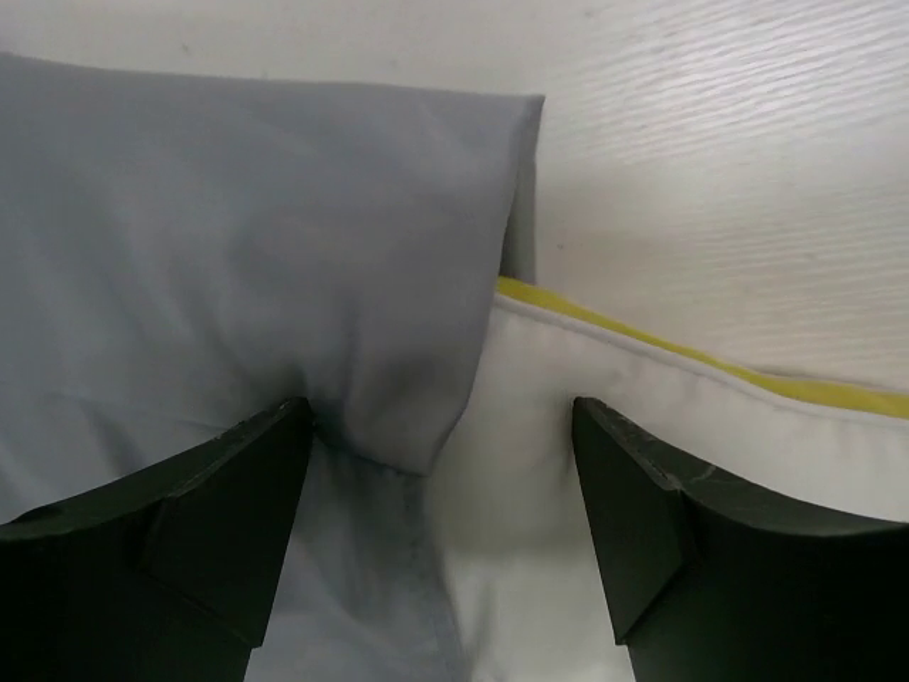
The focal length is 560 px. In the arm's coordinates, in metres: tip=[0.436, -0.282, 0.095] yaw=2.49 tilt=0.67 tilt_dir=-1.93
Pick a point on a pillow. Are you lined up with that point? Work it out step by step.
Pillow: pixel (533, 412)
Where the gripper would land if lowered straight down: (441, 403)
Error right in the picture: about 0.025 m
Error up in the picture: about -0.003 m
Picture right, in the arm's axes = (cos(yaw), sin(yaw)) = (cos(2.49), sin(2.49)) = (-0.795, 0.606)
Picture up, in the arm's axes = (-sin(yaw), cos(yaw)) = (-0.606, -0.795)
Move = error right * picture right + error up * picture up = 0.025 * (-0.795, 0.606) + (-0.003) * (-0.606, -0.795) = (-0.018, 0.018) m
Goal = tip + move = (0.436, -0.282) + (-0.018, 0.018) = (0.418, -0.264) m
Length of the move = sqrt((-0.018)^2 + 0.018^2) = 0.025 m
Lined up (within 0.02 m)? 0.025 >= 0.02, so no
